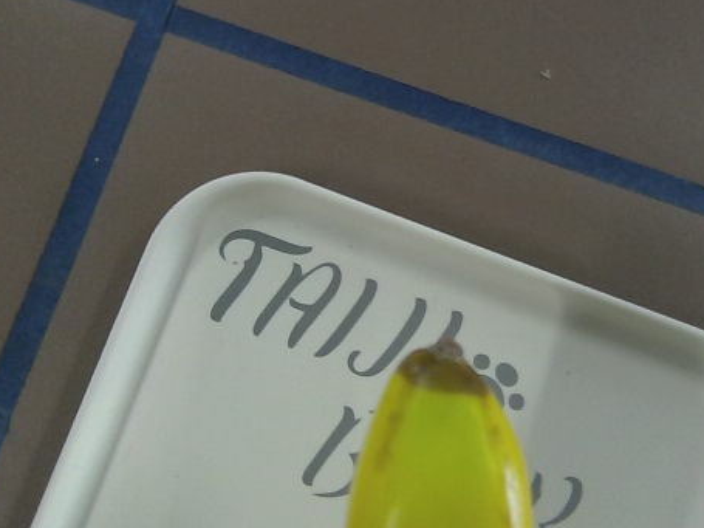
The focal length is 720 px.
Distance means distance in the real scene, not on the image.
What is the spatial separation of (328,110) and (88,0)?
8.6 centimetres

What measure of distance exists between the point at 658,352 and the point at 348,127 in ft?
0.397

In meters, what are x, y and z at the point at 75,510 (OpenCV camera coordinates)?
(-0.079, 0.071, 0.211)

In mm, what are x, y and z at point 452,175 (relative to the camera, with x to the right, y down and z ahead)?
(33, -29, 231)

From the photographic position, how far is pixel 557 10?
0.240 m

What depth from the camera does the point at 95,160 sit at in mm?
229

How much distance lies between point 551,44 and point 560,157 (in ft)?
0.129

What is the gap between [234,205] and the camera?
22.1cm

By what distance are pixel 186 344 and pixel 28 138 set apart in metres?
0.083

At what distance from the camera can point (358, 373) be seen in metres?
0.220

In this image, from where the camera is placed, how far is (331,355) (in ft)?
0.723

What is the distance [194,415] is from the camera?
0.217 meters

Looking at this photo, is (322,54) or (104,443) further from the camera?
(322,54)

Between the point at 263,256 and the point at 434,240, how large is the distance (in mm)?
53

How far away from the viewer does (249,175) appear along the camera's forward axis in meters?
0.218

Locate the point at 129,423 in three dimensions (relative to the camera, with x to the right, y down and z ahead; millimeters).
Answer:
(-66, 47, 216)

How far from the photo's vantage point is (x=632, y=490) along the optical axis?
0.716ft

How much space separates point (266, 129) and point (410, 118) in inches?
1.84

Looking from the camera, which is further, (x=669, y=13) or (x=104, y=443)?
(x=669, y=13)

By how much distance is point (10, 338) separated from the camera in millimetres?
221
